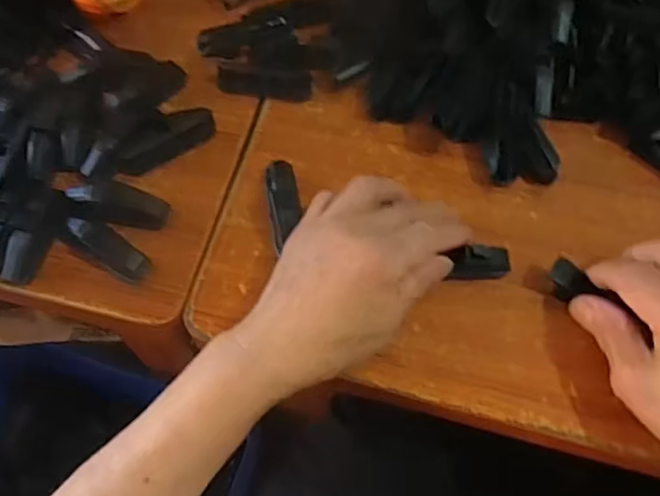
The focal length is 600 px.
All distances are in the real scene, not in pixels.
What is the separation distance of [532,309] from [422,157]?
132mm

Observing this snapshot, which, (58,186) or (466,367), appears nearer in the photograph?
(466,367)

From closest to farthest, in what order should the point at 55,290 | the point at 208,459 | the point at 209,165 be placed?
the point at 208,459
the point at 55,290
the point at 209,165

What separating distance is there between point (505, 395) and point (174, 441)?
0.194 meters

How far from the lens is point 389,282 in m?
0.335

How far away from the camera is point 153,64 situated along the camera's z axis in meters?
0.474

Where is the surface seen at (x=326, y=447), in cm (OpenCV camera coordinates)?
(-0.3, 15.5, 45.8)

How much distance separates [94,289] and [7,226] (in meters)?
0.073

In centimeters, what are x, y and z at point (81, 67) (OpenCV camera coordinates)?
(-19.8, -14.3, 47.5)

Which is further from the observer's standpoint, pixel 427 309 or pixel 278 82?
pixel 278 82

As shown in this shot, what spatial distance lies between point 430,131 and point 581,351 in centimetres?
18.3

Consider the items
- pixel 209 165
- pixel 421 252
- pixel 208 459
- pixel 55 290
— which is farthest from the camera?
pixel 209 165

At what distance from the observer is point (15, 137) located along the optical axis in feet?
1.412

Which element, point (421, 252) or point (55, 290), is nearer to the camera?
point (421, 252)

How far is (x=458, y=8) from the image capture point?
0.464 m

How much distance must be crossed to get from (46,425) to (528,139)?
71.4 cm

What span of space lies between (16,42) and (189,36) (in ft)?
0.467

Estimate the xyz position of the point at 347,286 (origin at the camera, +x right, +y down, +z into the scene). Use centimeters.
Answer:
(0.9, 2.1, 33.0)

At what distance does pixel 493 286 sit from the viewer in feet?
1.293

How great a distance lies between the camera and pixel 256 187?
428 millimetres

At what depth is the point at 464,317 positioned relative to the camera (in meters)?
0.384

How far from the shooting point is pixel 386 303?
1.116ft

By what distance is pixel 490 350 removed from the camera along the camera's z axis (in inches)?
14.81
